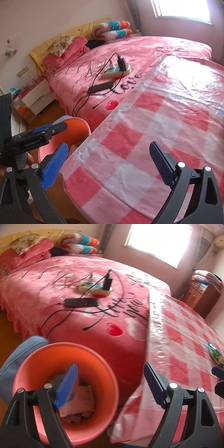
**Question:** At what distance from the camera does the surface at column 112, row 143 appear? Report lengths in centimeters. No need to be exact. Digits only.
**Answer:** 18

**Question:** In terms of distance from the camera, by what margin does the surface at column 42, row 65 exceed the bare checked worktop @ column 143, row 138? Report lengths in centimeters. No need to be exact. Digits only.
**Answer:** 123

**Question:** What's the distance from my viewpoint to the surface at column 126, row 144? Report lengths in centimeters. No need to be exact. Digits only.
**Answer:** 17

